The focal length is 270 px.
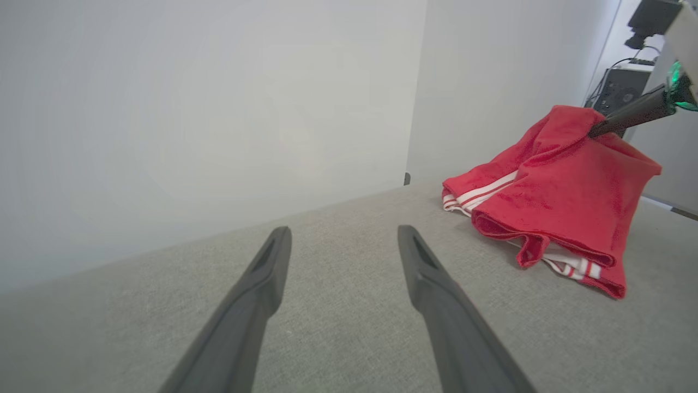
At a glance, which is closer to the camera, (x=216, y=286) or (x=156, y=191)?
(x=216, y=286)

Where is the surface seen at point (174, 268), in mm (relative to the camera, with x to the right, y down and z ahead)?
(-172, 78, 264)

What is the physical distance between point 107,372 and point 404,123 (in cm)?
66.9

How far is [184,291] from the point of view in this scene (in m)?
0.235

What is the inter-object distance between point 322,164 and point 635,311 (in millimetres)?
532

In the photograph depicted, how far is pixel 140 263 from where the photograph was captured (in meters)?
0.275

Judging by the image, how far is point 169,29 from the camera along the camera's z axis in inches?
15.04

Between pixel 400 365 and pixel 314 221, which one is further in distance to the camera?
pixel 314 221

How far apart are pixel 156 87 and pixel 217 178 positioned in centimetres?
18.3

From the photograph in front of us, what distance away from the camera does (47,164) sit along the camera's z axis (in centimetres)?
38.4

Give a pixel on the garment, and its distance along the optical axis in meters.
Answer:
[567,191], 0.288 meters

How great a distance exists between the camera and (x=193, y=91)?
0.436 meters

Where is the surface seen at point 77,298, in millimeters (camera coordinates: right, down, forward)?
(-246, 98, 233)

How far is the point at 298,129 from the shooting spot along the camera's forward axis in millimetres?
554

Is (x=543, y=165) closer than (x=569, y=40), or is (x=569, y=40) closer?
(x=543, y=165)

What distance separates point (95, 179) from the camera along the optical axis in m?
0.423

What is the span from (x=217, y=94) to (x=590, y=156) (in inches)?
21.38

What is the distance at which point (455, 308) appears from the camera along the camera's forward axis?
0.067 m
